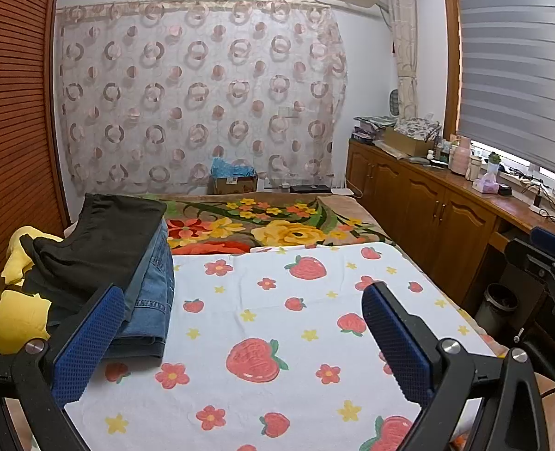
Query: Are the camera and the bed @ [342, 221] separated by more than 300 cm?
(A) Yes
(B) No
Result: (B) No
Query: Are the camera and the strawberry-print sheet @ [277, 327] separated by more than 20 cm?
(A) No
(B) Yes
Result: (B) Yes
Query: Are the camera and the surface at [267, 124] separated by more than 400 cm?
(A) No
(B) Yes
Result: (A) No
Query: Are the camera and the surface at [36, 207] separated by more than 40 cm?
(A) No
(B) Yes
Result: (B) Yes
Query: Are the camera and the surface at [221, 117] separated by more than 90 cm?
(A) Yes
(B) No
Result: (A) Yes
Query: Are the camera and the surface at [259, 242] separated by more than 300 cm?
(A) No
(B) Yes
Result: (A) No
